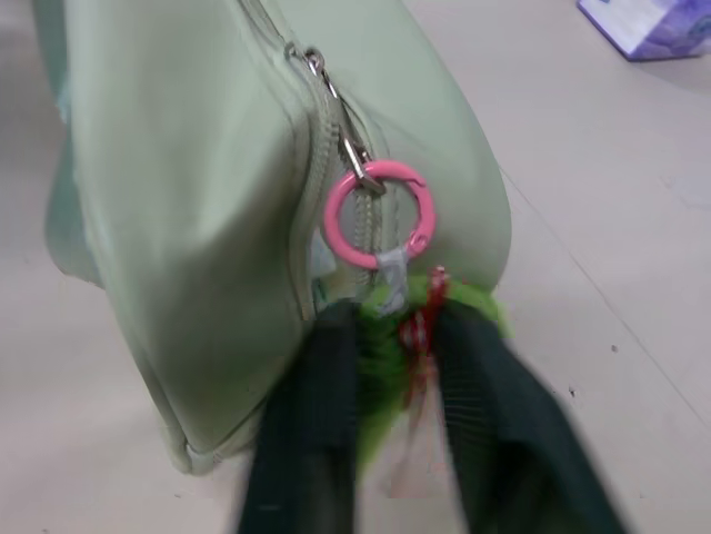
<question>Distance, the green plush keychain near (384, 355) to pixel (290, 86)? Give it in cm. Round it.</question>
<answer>6 centimeters</answer>
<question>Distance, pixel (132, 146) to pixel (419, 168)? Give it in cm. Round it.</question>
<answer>6 centimeters</answer>
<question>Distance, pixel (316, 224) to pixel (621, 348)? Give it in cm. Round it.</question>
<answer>24 centimeters</answer>
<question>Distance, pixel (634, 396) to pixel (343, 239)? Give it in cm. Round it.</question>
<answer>23 centimeters</answer>
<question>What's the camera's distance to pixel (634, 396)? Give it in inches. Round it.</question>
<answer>Maybe 9 inches.</answer>
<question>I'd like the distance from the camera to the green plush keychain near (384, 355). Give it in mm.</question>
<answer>96 millimeters, roughly.</answer>
